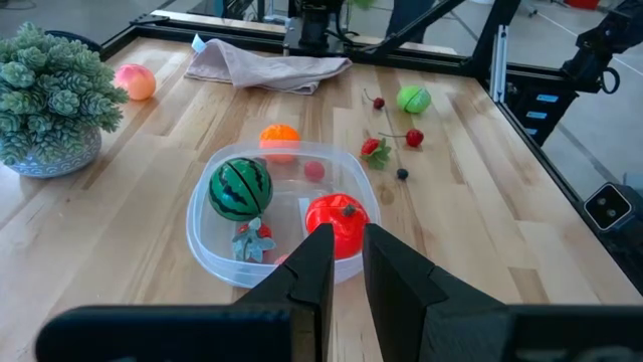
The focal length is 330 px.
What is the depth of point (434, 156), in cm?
46.6
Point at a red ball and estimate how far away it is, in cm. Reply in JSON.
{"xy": [313, 167], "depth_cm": 38.3}
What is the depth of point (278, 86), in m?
0.56
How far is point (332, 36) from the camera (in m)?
0.71
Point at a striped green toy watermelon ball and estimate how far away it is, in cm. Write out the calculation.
Position in the image: (239, 190)
Edges: (209, 189), (272, 189)
Apparent size = 272 - 209 = 63 px
Real size ≈ 5.8 cm
Distance = focal length · real size / apparent size = 330 · 5.8 / 63 = 30.4 cm
